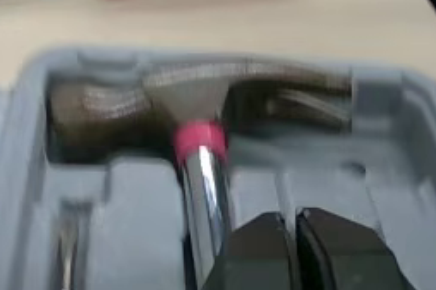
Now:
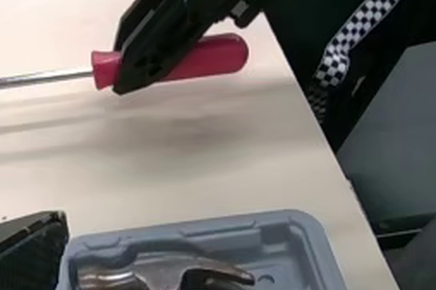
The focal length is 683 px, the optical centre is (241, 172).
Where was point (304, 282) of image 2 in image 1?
[418, 175]
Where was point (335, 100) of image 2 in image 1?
hidden
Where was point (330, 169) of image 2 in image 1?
out of view
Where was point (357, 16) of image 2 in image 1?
out of view
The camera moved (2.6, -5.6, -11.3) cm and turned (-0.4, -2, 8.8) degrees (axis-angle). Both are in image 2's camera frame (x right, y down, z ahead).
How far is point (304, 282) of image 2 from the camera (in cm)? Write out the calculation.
Match in image 1: (418, 175)
Lens distortion: small
Without the rotation = (418, 175) rotated by (0.4, 2, -8.8) degrees = (442, 141)
Parallax in y = 141 - 282 = -141 px
Pixels from centre = 141 - 172 = -31 px
Depth = (focal length * move down - pixels from centre * move ahead) / parallax = (683 * (-5.6) - (-31) * (-11.3)) / (-141) = (-3824.8 - 350.3) / (-141) = -4175.1 / (-141) = 29.6 cm
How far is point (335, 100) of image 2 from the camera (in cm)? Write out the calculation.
Match in image 1: hidden, so can't triangulate
Estimated depth: about 95.2 cm
